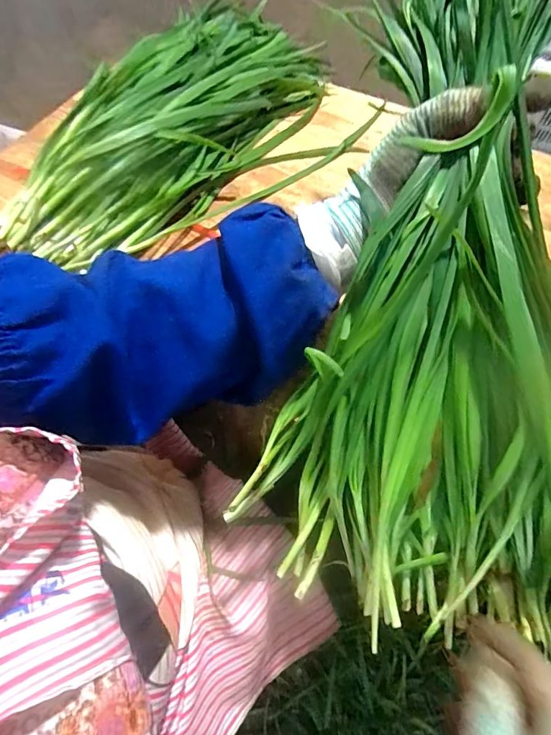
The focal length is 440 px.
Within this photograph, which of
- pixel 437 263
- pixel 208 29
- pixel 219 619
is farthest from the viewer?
pixel 208 29

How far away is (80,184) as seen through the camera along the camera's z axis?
40.3 centimetres

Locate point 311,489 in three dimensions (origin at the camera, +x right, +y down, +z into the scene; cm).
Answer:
(2.6, 9.3, 31.9)

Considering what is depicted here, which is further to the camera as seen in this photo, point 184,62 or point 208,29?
point 208,29

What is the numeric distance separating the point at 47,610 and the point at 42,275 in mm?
183

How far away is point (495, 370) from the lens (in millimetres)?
280

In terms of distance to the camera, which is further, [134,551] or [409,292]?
[134,551]

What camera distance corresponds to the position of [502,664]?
0.21m

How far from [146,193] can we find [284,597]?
1.352 ft

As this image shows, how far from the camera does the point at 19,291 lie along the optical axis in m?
0.24

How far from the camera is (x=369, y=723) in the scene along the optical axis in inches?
27.31

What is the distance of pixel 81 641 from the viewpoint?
20.7cm

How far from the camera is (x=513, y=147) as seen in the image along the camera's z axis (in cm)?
27.7

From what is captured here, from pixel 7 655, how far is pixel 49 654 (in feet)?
0.06

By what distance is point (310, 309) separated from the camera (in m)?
0.30

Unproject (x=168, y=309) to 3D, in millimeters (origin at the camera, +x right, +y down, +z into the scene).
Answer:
(-70, -35, 290)

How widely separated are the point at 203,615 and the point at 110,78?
557 millimetres

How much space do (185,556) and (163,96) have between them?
0.45m

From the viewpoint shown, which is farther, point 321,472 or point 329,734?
point 329,734

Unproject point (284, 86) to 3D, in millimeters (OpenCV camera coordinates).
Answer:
(9, -318, 548)

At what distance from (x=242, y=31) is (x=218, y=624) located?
65.7 centimetres

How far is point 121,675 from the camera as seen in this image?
0.22 meters

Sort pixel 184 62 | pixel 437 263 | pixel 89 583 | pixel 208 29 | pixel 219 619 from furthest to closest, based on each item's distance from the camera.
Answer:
pixel 208 29 > pixel 184 62 > pixel 219 619 > pixel 437 263 > pixel 89 583
